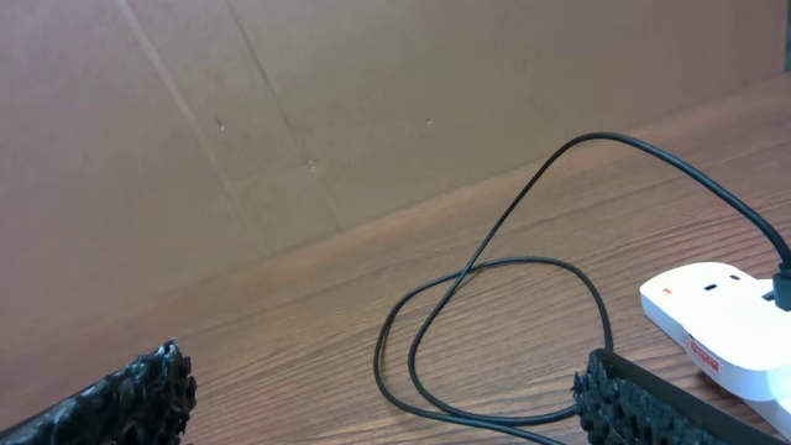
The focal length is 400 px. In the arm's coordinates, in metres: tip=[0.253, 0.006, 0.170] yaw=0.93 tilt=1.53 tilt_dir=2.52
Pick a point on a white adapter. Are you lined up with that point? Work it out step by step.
White adapter: pixel (705, 322)
Going straight down, the gripper lands: below the picture
Error right in the picture ~ 0.133 m
Error up in the picture ~ 0.107 m
Picture right, in the arm's axes = (cos(yaw), sin(yaw)) = (cos(0.93), sin(0.93)) = (0.598, 0.802)
Picture up, in the arm's axes = (-sin(yaw), cos(yaw)) = (-0.802, 0.598)
Move = error right * picture right + error up * picture up = 0.133 * (0.598, 0.802) + 0.107 * (-0.802, 0.598) = (-0.006, 0.171) m
New position = tip + move = (0.253, 0.006) + (-0.006, 0.171) = (0.247, 0.177) m
Distance to move = sqrt((-0.006)**2 + 0.171**2) = 0.171 m
Lined up (within 0.02 m)? 0.171 >= 0.02, so no
